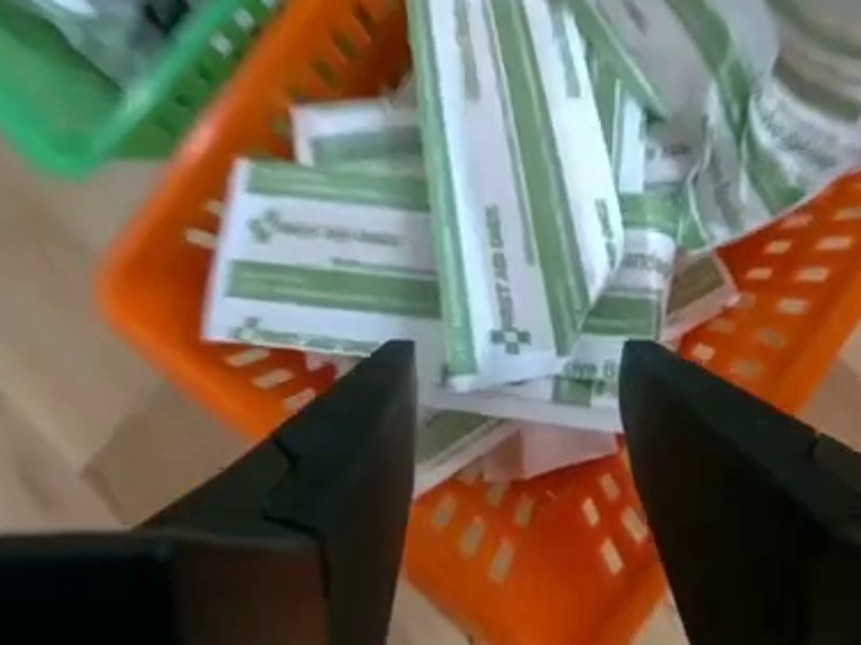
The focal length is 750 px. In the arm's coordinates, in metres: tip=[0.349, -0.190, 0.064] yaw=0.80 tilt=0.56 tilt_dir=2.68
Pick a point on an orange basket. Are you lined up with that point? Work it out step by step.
Orange basket: at (532, 563)
Where the gripper would land: (537, 366)
Offset right in the picture: about -0.003 m
Offset up in the picture: about -0.036 m
Picture right, in the arm's axes = (cos(yaw), sin(yaw)) = (cos(0.80), sin(0.80)) = (0.697, 0.717)
Picture up, in the arm's axes = (-sin(yaw), cos(yaw)) = (-0.717, 0.697)
Move = offset right * picture right + offset up * picture up = -0.003 * (0.697, 0.717) + (-0.036) * (-0.717, 0.697) = (0.024, -0.027) m
New position = tip + move = (0.349, -0.190) + (0.024, -0.027) = (0.373, -0.217) m
Length of the move = sqrt(0.024^2 + (-0.027)^2) = 0.036 m
Lined up (within 0.02 m)? 0.036 >= 0.02, so no
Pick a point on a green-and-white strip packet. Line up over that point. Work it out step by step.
Green-and-white strip packet: at (523, 196)
Where the gripper would land: (537, 366)
Offset right in the picture: about -0.002 m
Offset up in the picture: about 0.029 m
Picture right, in the arm's axes = (cos(yaw), sin(yaw)) = (cos(0.80), sin(0.80)) = (0.697, 0.717)
Picture up, in the arm's axes = (-sin(yaw), cos(yaw)) = (-0.717, 0.697)
Move = offset right * picture right + offset up * picture up = -0.002 * (0.697, 0.717) + 0.029 * (-0.717, 0.697) = (-0.022, 0.019) m
New position = tip + move = (0.349, -0.190) + (-0.022, 0.019) = (0.327, -0.171) m
Length of the move = sqrt((-0.022)^2 + 0.019^2) = 0.029 m
Lined up before moving (within 0.02 m)? 0.029 >= 0.02, so no
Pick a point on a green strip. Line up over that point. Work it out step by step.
Green strip: at (263, 282)
Where the gripper would land: (537, 366)
Offset right in the picture: about -0.049 m
Offset up in the picture: about 0.015 m
Picture right, in the arm's axes = (cos(yaw), sin(yaw)) = (cos(0.80), sin(0.80)) = (0.697, 0.717)
Picture up, in the arm's axes = (-sin(yaw), cos(yaw)) = (-0.717, 0.697)
Move = offset right * picture right + offset up * picture up = -0.049 * (0.697, 0.717) + 0.015 * (-0.717, 0.697) = (-0.045, -0.025) m
New position = tip + move = (0.349, -0.190) + (-0.045, -0.025) = (0.304, -0.215) m
Length of the move = sqrt((-0.045)^2 + (-0.025)^2) = 0.051 m
Lined up before moving (within 0.02 m)? 0.051 >= 0.02, so no
